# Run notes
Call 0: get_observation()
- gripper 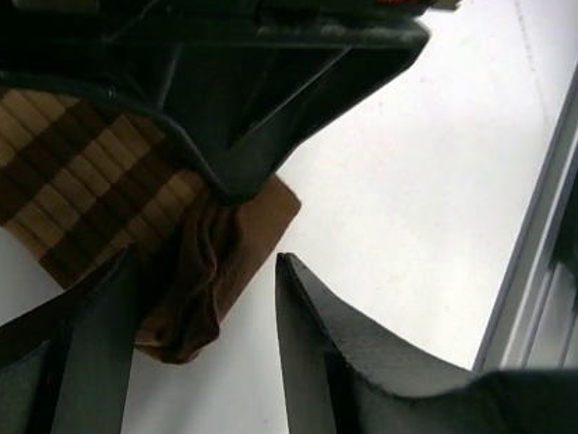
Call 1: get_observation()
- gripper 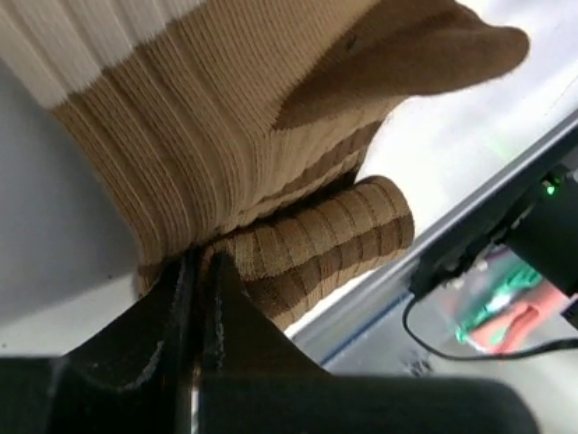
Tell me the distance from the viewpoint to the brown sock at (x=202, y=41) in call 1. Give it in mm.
93 mm.

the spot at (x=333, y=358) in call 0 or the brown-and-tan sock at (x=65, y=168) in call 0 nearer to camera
The spot at (x=333, y=358) in call 0.

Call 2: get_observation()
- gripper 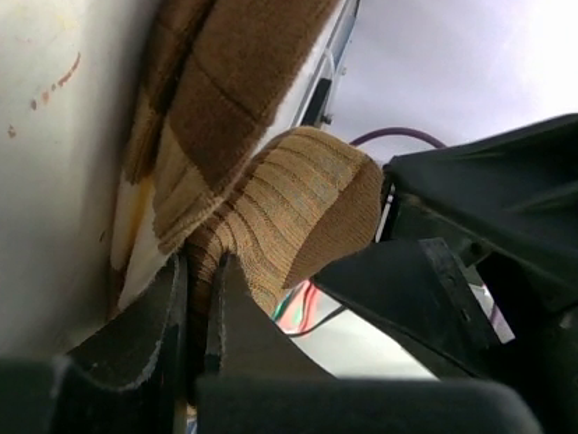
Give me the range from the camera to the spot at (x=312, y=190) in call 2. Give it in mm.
160 mm.

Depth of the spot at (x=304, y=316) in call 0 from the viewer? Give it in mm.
99 mm.

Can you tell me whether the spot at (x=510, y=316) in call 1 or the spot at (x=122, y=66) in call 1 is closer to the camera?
The spot at (x=122, y=66) in call 1.

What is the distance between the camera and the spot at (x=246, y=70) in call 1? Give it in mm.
102 mm.

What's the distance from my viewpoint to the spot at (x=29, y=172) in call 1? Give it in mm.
94 mm.

